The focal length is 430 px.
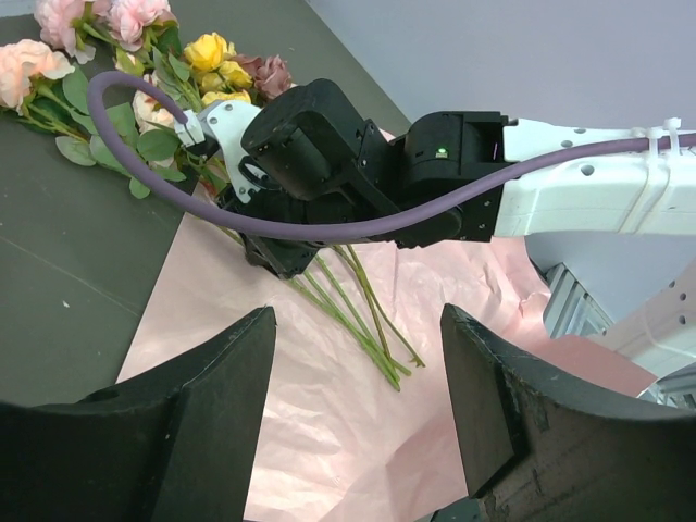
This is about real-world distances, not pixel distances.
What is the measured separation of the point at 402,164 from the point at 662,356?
0.981 ft

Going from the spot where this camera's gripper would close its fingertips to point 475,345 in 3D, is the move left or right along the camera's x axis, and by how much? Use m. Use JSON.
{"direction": "right", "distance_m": 0.030}

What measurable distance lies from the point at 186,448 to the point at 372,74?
80.8 centimetres

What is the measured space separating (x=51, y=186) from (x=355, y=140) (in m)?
0.32

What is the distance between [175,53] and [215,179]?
143 mm

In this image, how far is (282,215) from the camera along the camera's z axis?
34.3 centimetres

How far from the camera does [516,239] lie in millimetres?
739

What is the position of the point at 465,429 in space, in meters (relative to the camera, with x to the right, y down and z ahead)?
(0.031, 0.046, 0.116)

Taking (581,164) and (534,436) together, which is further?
(581,164)

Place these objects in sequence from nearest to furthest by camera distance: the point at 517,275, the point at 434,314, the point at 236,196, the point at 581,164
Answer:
the point at 581,164 < the point at 236,196 < the point at 434,314 < the point at 517,275

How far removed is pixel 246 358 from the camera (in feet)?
0.37

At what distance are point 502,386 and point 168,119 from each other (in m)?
0.44

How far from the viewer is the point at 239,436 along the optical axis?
108 mm

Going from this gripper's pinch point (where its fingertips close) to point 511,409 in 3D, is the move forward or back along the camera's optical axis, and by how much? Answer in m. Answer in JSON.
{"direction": "back", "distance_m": 0.068}

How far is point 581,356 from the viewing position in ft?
1.51

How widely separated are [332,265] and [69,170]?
0.29m

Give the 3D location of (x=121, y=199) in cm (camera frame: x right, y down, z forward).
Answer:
(-23.5, -6.3, 42.6)

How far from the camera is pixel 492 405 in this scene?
0.09 meters

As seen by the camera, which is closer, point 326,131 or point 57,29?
point 326,131

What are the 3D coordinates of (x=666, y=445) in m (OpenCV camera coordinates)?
(0.033, 0.020, 0.045)

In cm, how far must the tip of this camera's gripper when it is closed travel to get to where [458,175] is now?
13.5

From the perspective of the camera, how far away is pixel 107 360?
362 mm

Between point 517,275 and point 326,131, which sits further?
point 517,275

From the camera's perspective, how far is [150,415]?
6.3 cm

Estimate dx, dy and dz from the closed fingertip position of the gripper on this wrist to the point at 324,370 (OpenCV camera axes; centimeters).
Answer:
(-3.2, 9.8, 31.1)

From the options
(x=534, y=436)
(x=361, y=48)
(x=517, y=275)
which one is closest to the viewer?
(x=534, y=436)

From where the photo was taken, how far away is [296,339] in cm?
45.9
